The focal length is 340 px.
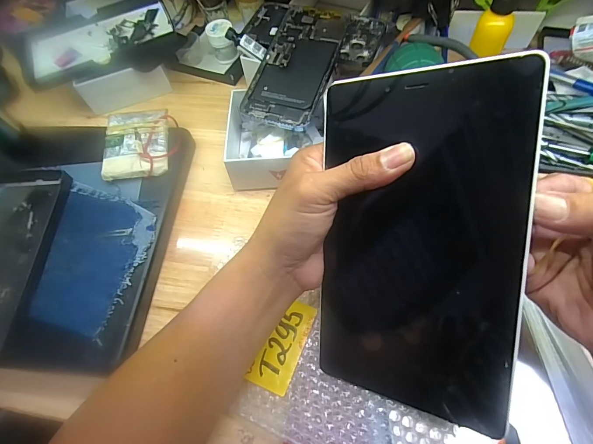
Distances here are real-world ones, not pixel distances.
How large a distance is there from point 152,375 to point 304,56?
33.0cm

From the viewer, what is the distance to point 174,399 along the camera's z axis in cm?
21.2

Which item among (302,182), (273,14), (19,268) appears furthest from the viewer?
(273,14)

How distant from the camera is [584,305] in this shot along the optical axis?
20.4 centimetres

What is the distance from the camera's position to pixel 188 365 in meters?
0.217

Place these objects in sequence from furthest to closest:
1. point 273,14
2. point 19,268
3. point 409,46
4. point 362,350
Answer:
1. point 273,14
2. point 409,46
3. point 19,268
4. point 362,350

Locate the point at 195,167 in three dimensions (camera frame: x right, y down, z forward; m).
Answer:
(-0.113, -0.061, 0.383)

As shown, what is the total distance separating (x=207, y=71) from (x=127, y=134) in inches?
5.76

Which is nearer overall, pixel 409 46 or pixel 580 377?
pixel 580 377

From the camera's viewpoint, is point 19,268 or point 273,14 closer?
point 19,268

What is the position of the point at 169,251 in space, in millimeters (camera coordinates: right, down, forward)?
(-125, 29, 337)

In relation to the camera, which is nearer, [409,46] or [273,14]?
[409,46]

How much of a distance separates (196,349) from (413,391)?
14.0cm

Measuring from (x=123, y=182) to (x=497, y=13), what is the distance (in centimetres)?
41.5

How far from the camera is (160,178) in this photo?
0.354 metres

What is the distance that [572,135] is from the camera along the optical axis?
1.120 ft

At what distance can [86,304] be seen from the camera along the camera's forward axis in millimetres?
288

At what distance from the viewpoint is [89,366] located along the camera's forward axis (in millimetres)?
278

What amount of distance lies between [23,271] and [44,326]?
56mm

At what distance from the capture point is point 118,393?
8.38 inches

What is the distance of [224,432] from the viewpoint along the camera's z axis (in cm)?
26.0

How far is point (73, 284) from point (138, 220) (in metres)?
0.077

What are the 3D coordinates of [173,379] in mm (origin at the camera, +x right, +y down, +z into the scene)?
(-76, 98, 213)
